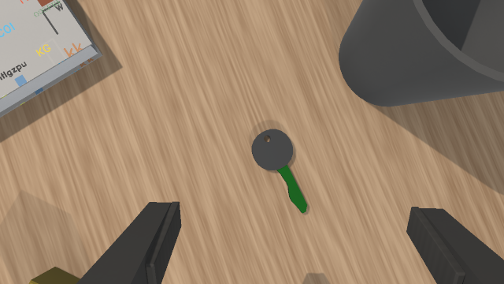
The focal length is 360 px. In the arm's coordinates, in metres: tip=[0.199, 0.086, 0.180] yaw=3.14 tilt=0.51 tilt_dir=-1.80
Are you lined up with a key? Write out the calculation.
Key: at (278, 161)
Going straight down, the gripper lands at: (256, 197)
Offset right in the picture ≈ 0.012 m
Offset up in the picture ≈ 0.021 m
Picture right, in the arm's axes = (cos(yaw), sin(yaw)) = (cos(3.14), sin(3.14)) = (-1.000, 0.002)
Picture up, in the arm's axes = (-sin(yaw), cos(yaw)) = (-0.002, -1.000)
Move = offset right × picture right + offset up × picture up = 0.012 × (-1.000, 0.002) + 0.021 × (-0.002, -1.000) = (-0.012, -0.021) m
New position = tip + move = (0.199, 0.086) + (-0.012, -0.021) = (0.187, 0.065) m
Length of the move = √((-0.012)² + (-0.021)²) = 0.024 m
Lined up (within 0.02 m)? 0.024 ≥ 0.02, so no
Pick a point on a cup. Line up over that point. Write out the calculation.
Cup: at (419, 55)
Going straight down, the gripper lands at: (256, 197)
Offset right in the picture ≈ 0.050 m
Offset up in the picture ≈ 0.057 m
Picture right, in the arm's axes = (cos(yaw), sin(yaw)) = (cos(3.14), sin(3.14)) = (-1.000, 0.002)
Picture up, in the arm's axes = (-sin(yaw), cos(yaw)) = (-0.002, -1.000)
Move = offset right × picture right + offset up × picture up = 0.050 × (-1.000, 0.002) + 0.057 × (-0.002, -1.000) = (-0.050, -0.057) m
New position = tip + move = (0.199, 0.086) + (-0.050, -0.057) = (0.149, 0.029) m
Length of the move = √((-0.050)² + (-0.057)²) = 0.076 m
Lined up before the move (within 0.02 m)? 0.076 ≥ 0.02, so no
